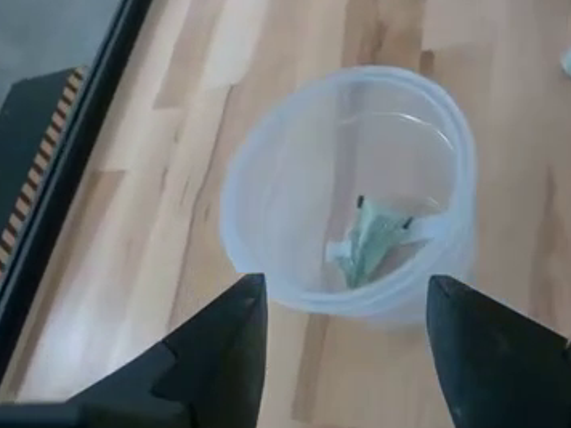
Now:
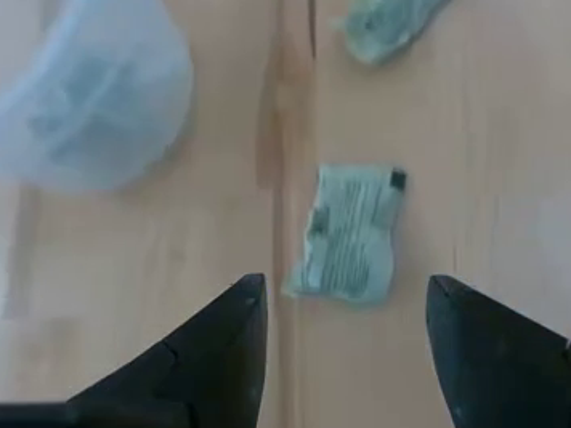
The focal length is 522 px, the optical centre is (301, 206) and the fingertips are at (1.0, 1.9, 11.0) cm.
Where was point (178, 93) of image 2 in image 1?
[466, 258]
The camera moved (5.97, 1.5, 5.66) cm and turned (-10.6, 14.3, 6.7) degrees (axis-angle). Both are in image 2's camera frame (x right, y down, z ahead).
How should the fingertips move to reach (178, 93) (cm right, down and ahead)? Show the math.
In image 1: (466, 258)
Lens distortion: small
Corrected for the turn = (466, 258) rotated by (10.6, -14.3, -6.7) degrees = (330, 149)
Disparity in x = 330 - 178 = 152 px
Pixels from centre = 330 - 301 = 29 px
Depth = (focal length * move right - pixels from centre * move ahead) / disparity = (522 * 5.97 - 29 * 5.66) / 152 = (3116.34 - 164.14) / 152 = 2952.2 / 152 = 19.4 cm
Right of the camera = (x - centre x) * depth / focal length = (178 - 301) * 19.4 / 522 = -4.6 cm
Down from the camera = (y - centre y) * depth / focal length = (93 - 206) * 19.4 / 522 = -4.2 cm
Offset = (right, down, depth) - fingertips = (-4.6, -4.2, 19.4) - (1.0, 1.9, 11.0) = (-5.6, -6.1, 8.4) cm
Is that point where the fingertips would close? no
